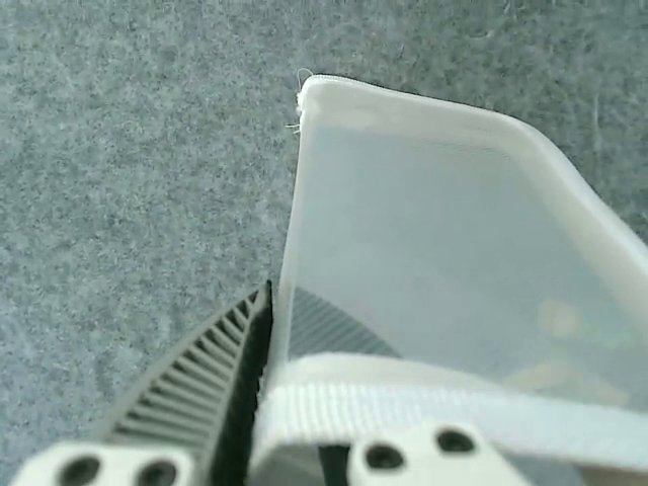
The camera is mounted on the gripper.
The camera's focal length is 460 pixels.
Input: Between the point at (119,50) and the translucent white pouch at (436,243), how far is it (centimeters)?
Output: 19.7 centimeters
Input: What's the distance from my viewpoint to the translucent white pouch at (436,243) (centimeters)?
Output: 18.4 centimeters
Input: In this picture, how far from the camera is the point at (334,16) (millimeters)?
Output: 251 millimeters
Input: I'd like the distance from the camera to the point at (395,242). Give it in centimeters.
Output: 18.1 centimeters
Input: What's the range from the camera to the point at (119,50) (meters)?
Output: 0.249 meters
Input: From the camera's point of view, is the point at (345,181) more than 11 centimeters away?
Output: yep
